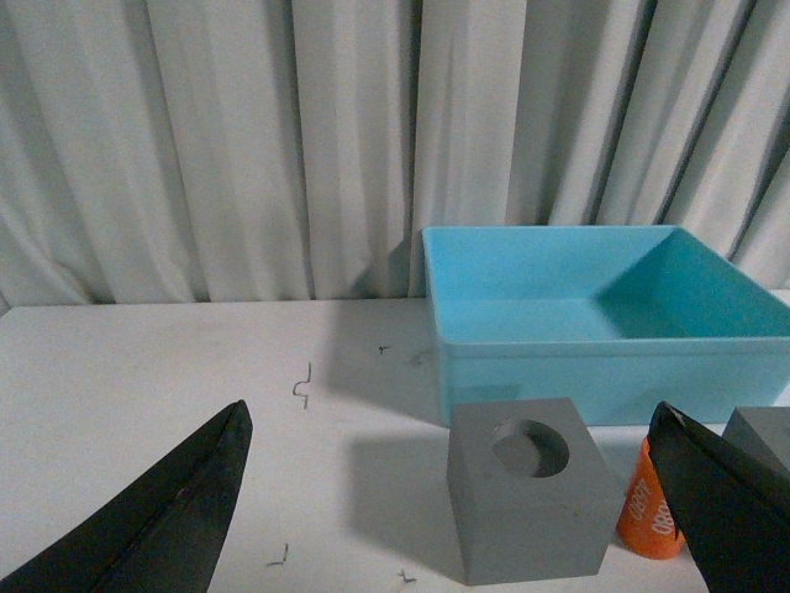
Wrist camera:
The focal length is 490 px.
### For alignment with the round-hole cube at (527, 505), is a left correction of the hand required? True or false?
False.

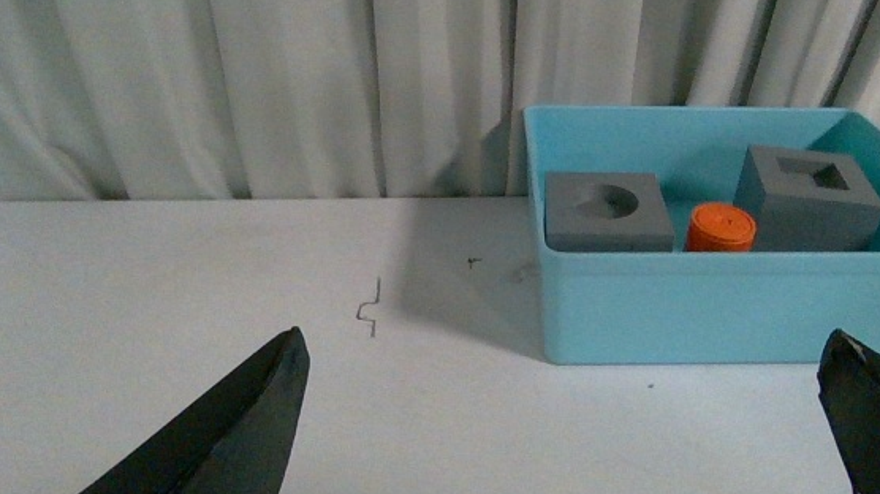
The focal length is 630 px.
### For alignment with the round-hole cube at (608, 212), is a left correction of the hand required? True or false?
False.

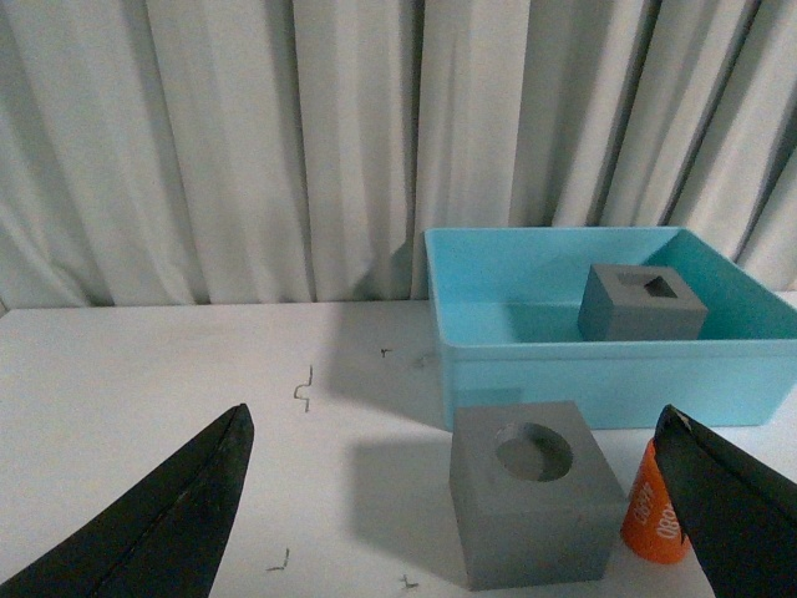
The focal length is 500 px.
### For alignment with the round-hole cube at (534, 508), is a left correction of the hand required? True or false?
False.

